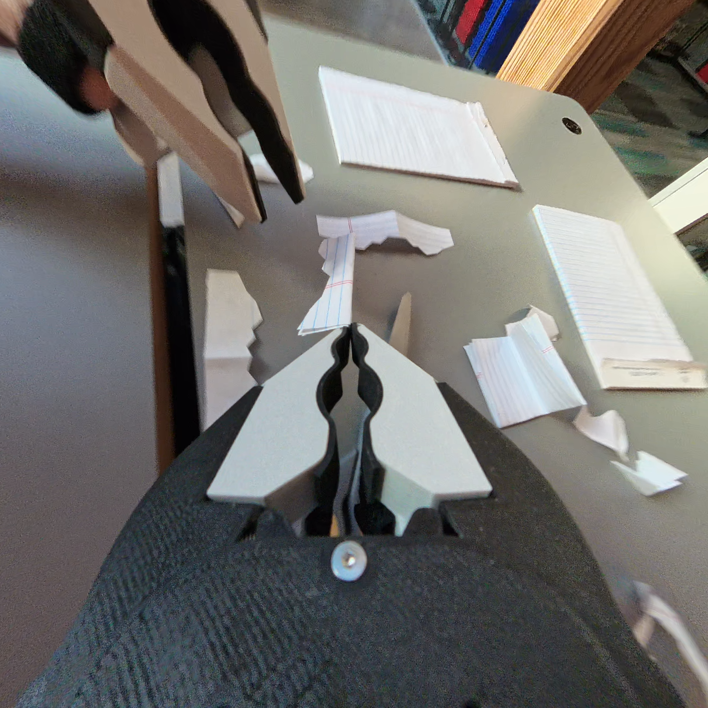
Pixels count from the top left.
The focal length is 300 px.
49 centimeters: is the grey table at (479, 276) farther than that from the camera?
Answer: No.
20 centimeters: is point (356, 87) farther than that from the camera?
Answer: Yes.
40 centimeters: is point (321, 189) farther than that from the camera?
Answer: No.
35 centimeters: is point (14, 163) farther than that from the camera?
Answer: No.
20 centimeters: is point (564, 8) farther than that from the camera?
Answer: Yes.
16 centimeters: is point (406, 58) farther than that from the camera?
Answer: Yes.
